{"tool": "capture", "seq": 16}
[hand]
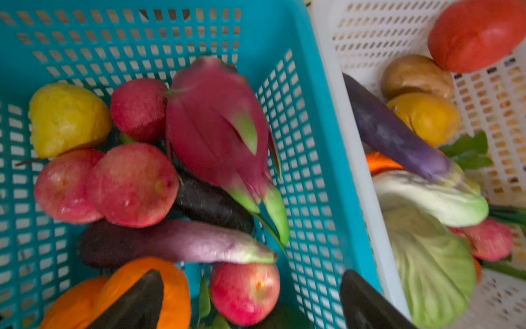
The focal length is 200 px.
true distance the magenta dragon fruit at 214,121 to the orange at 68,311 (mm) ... 153
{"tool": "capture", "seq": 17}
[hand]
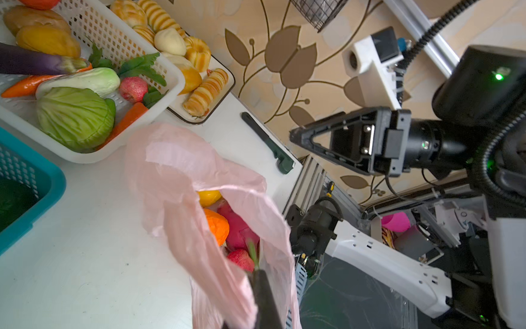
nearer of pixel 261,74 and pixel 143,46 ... pixel 143,46
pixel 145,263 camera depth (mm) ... 341
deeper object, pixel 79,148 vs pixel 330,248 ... pixel 330,248
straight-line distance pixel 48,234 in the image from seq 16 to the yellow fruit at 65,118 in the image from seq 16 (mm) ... 90
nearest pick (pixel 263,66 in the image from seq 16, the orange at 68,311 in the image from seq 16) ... orange at 68,311 in the image from seq 16
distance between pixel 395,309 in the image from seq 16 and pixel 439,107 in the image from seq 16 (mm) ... 245
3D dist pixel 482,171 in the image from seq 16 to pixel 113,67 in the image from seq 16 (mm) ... 440
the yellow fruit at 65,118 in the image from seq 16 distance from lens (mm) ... 150
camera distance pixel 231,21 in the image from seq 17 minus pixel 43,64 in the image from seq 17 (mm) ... 265
